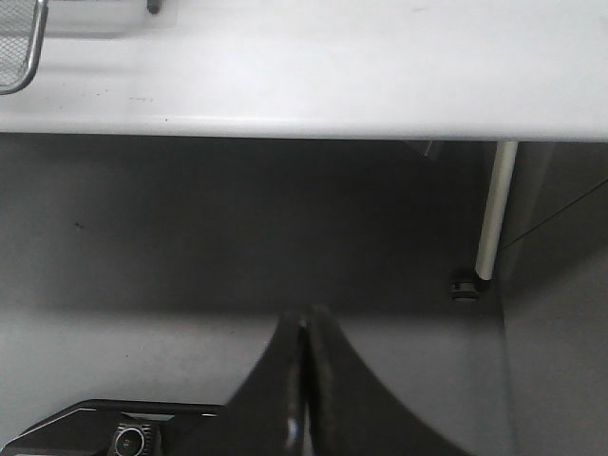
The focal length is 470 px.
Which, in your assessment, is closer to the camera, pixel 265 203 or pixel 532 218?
pixel 532 218

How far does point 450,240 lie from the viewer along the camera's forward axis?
1.101m

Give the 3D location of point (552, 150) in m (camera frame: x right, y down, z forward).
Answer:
(0.399, -0.106, 0.750)

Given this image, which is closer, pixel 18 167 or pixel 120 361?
pixel 120 361

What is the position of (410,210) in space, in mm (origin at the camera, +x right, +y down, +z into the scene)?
(265, -16, 1129)

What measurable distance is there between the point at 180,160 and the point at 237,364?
0.513 meters

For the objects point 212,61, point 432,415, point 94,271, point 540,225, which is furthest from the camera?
point 94,271

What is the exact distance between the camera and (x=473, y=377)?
3.280ft

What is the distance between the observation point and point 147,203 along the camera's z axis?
3.748ft

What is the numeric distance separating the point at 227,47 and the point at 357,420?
16.01 inches

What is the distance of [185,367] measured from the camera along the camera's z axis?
1.023 m

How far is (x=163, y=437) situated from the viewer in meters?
0.864

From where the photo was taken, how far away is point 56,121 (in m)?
0.399

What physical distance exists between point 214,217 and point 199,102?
0.742m

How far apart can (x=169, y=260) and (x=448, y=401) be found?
688mm

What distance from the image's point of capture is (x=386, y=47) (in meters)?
0.425

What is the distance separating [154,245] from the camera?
3.641ft

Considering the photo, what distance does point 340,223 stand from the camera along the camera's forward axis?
112.0 cm

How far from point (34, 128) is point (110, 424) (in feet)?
2.252

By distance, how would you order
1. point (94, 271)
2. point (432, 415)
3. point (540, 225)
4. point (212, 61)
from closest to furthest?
point (212, 61) → point (540, 225) → point (432, 415) → point (94, 271)

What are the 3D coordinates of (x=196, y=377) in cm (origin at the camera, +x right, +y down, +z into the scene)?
(-22.7, 34.7, 101.6)

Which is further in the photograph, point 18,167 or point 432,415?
point 18,167

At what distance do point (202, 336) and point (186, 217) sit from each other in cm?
28.6
